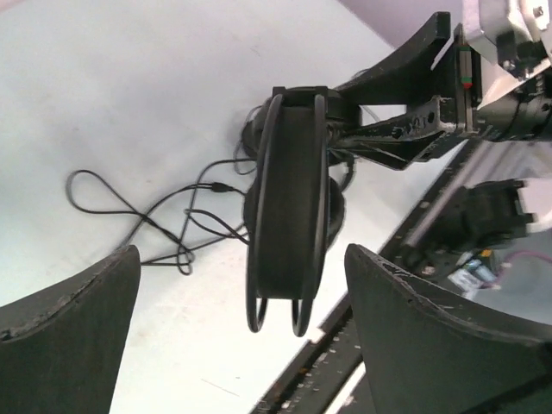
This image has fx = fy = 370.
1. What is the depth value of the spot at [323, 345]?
52.1cm
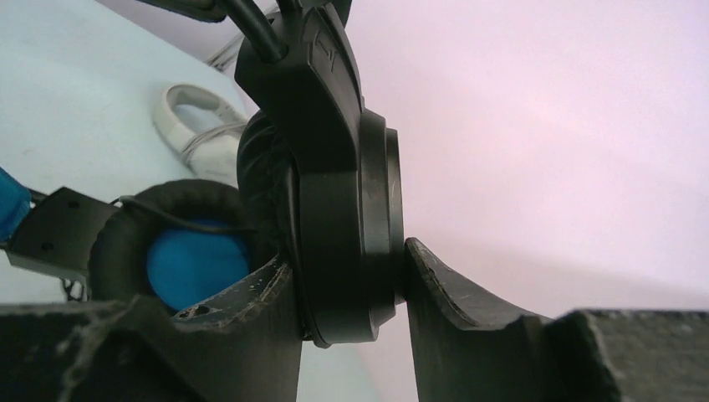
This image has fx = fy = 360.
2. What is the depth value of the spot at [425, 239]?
72.7cm
